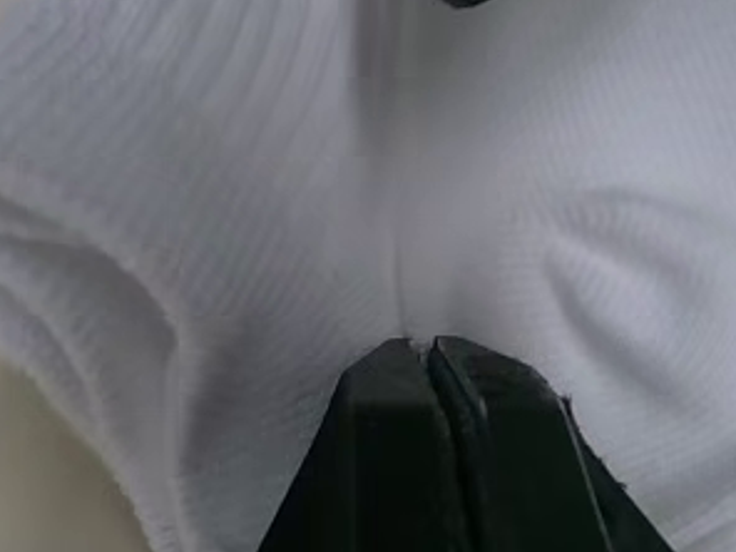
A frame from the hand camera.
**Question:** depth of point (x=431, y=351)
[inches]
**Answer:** Roughly 3.5 in.

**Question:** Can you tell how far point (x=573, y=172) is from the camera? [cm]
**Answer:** Around 10.3 cm.

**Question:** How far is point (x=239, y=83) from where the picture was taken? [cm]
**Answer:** I'd estimate 9.8 cm.

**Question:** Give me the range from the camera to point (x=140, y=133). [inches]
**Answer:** Estimated at 3.6 in.

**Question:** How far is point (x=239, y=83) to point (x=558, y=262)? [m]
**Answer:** That's roughly 0.037 m.

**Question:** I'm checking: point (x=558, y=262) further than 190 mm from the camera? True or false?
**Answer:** false

